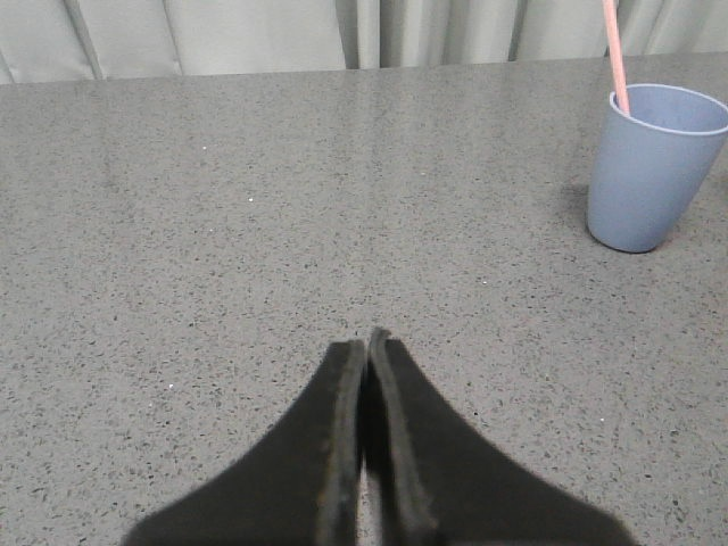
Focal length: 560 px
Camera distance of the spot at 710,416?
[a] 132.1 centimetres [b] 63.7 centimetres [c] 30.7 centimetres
[c] 30.7 centimetres
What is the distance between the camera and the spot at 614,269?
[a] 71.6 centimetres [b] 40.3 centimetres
[b] 40.3 centimetres
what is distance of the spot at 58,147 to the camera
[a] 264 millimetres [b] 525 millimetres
[b] 525 millimetres
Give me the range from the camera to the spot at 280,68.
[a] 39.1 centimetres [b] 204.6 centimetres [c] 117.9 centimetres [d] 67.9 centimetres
[d] 67.9 centimetres
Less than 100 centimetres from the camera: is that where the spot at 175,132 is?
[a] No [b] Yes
[b] Yes
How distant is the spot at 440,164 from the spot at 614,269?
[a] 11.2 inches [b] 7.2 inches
[b] 7.2 inches
